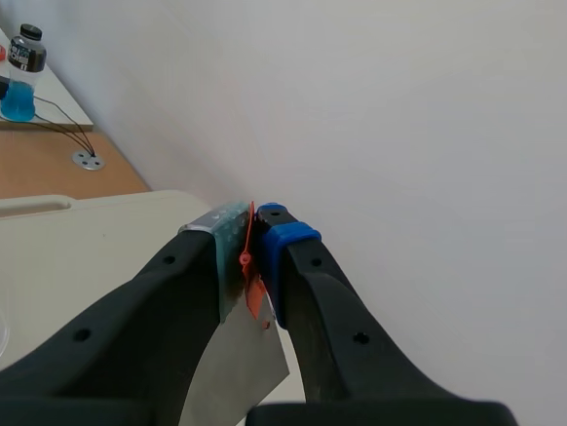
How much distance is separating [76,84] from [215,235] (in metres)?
1.235

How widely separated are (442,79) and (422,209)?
0.637 ft

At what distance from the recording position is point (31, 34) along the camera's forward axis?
0.827 meters

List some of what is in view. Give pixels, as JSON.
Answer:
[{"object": "plate", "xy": [229, 376]}]

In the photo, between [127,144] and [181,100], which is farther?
[127,144]

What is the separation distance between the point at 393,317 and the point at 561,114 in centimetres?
38.8

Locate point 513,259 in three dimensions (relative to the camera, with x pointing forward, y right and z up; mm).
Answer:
(528, 325, -66)

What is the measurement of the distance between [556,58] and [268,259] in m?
0.538

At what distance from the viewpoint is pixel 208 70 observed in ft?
2.639

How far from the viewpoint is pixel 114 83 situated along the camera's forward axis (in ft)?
3.305

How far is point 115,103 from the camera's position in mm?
1020

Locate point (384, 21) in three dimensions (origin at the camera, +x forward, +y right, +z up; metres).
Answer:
(0.575, 0.155, 0.294)

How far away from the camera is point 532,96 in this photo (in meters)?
0.484

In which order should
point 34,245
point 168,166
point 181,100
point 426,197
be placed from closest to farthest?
point 34,245 → point 426,197 → point 181,100 → point 168,166

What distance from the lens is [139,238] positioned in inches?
21.31

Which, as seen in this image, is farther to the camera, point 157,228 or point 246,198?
point 246,198

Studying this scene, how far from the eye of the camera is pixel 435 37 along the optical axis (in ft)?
1.764

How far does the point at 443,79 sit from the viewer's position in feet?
1.776
